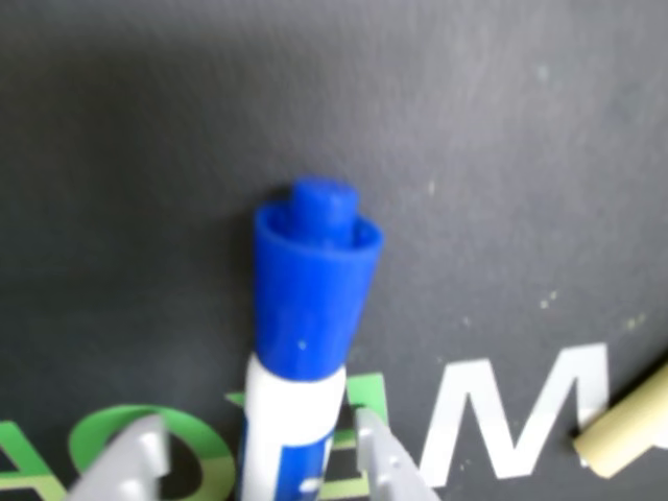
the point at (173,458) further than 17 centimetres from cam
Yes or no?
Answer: no
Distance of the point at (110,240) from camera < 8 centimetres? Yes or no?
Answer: yes
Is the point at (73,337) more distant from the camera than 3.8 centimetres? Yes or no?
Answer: yes
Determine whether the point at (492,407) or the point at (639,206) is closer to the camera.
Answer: point at (639,206)
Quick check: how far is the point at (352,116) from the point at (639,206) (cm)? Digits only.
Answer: 5.0
